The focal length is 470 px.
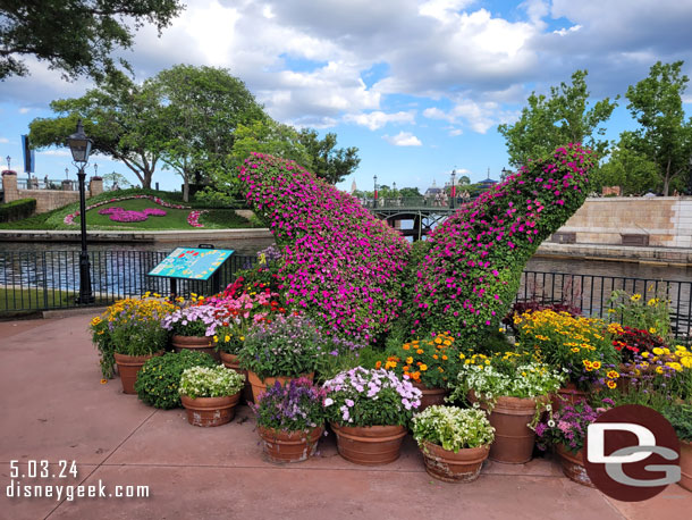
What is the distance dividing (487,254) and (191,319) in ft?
10.8

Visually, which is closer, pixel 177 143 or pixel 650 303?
pixel 650 303

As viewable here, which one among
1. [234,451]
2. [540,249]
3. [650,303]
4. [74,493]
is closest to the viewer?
[74,493]

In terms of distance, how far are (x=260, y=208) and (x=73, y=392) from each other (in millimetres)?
2871

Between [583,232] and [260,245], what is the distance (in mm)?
22533

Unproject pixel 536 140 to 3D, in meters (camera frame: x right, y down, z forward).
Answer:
(16.33, -10.29, 40.53)

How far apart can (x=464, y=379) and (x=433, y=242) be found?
185cm

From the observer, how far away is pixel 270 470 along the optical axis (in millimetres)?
3553

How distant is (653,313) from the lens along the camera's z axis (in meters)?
5.95

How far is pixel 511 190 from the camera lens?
4723 millimetres

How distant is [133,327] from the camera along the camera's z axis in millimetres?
5250

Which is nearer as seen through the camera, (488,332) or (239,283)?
(488,332)

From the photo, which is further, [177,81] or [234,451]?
[177,81]

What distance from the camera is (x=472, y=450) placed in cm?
334

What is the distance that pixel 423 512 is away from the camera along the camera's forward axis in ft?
9.93

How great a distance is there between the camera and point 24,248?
30141 mm

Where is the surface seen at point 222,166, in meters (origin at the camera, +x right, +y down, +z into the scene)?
(-12.39, -9.42, 47.47)

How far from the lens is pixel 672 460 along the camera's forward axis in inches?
130

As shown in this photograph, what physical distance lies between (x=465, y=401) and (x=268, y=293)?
2.91 metres

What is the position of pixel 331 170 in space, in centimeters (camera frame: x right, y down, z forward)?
(-179, -1123, 5950)

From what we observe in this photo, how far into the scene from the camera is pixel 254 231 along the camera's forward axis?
39.7 m

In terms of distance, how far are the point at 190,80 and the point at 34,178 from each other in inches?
884

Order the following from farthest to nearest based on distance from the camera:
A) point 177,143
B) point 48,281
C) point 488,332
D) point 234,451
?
point 177,143 > point 48,281 > point 488,332 > point 234,451
